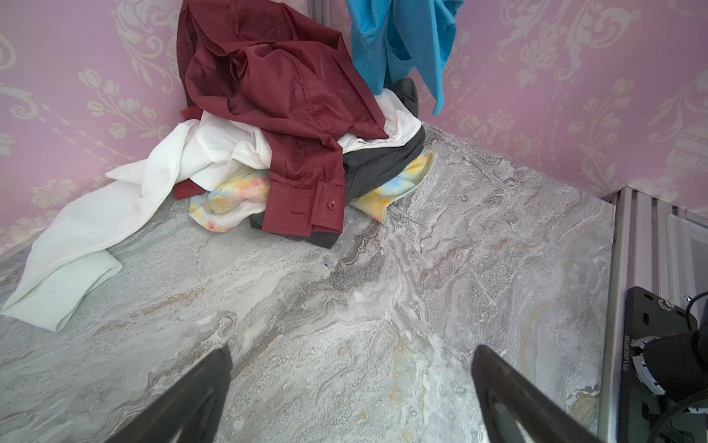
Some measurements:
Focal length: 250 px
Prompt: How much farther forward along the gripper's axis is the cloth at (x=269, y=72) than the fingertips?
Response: About 31.9 cm.

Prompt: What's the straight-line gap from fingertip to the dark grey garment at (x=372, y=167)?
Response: About 31.1 cm.

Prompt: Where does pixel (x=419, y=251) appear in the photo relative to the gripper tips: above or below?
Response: Above.

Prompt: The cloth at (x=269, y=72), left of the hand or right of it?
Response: Left.

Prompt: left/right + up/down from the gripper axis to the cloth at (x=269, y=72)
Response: Left 10.5 cm; up 10.0 cm.

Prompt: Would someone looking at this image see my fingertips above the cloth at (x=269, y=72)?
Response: No.

